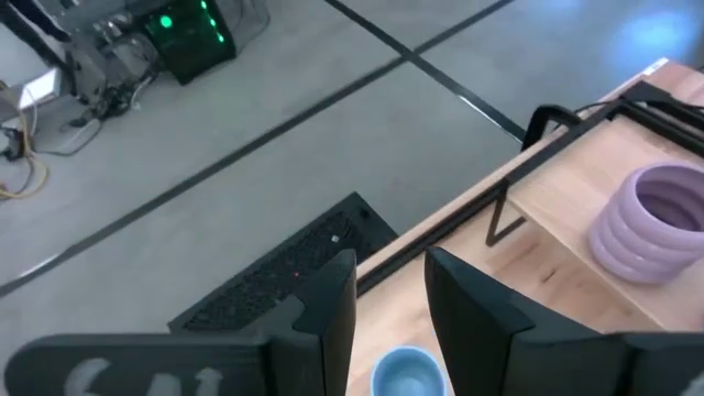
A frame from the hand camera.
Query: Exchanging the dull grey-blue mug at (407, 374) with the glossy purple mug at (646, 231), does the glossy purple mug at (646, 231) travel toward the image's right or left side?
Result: left
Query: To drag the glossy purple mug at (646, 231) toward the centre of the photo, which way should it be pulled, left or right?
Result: left
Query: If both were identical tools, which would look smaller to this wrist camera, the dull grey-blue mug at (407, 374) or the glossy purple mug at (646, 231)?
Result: the dull grey-blue mug
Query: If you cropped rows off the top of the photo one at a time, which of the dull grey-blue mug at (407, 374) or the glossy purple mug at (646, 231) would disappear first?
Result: the glossy purple mug
